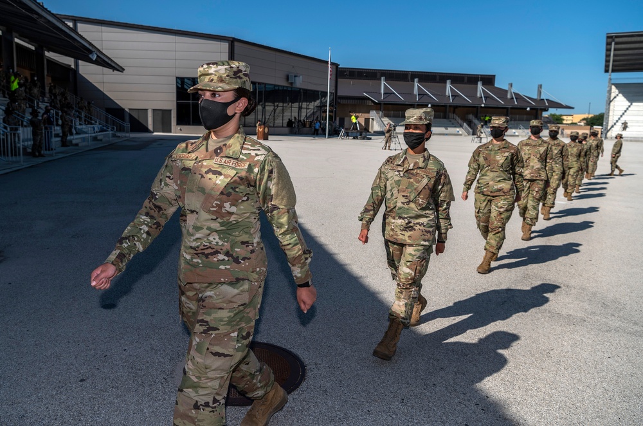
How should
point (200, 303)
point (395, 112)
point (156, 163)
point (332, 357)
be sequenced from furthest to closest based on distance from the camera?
point (395, 112), point (156, 163), point (332, 357), point (200, 303)

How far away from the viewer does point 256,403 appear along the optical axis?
3.18 meters

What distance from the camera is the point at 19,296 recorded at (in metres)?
5.24

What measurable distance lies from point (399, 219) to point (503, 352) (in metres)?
1.44

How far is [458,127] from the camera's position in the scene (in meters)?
65.4

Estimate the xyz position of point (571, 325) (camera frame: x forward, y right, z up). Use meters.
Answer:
(5.09, 2.47, -1.11)

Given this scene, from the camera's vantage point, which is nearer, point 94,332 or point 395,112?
point 94,332

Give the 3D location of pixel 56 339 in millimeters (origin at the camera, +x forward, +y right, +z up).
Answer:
(4289, -2208, -1052)

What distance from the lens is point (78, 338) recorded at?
434 cm

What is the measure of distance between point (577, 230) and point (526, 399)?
24.0ft

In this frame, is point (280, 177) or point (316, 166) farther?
point (316, 166)

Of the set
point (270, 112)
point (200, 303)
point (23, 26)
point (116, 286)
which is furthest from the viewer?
point (270, 112)

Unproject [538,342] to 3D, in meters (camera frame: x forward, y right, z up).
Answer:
(4.66, 1.96, -1.17)

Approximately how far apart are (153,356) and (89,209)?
662 cm

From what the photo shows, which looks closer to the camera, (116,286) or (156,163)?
(116,286)

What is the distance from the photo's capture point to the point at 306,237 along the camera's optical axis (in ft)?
27.4

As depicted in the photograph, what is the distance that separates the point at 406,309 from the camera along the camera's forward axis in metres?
4.24

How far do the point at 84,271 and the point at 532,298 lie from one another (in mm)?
5230

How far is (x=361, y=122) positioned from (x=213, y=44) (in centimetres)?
2564

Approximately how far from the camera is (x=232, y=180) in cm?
275

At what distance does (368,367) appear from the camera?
4.05 m

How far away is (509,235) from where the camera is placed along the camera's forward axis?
30.3 feet

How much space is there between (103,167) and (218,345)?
15.5 metres
